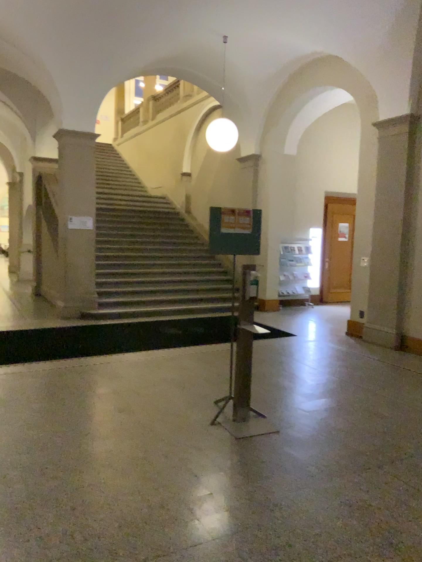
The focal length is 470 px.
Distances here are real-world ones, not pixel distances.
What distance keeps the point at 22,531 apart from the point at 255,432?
1851 mm

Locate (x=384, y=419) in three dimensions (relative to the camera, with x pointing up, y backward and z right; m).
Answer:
(-1.26, -4.07, 1.52)

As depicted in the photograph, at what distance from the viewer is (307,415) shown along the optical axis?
4.11m

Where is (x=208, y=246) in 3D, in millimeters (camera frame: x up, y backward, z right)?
(251, -4055, -11)

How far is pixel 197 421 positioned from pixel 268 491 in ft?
3.73

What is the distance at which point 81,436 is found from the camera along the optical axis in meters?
3.56

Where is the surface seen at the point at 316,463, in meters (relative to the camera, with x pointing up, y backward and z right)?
(-1.31, -3.26, 0.74)

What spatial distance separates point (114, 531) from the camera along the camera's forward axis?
2.47 metres

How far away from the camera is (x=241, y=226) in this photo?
404 cm

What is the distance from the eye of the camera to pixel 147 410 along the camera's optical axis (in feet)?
13.6

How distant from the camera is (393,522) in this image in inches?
103

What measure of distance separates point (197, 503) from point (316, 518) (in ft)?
2.24

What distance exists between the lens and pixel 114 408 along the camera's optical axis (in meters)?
4.16

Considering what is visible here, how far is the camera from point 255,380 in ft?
16.3

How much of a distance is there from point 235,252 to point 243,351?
85 cm

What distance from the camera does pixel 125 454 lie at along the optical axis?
10.8 ft

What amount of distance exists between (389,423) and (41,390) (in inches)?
126
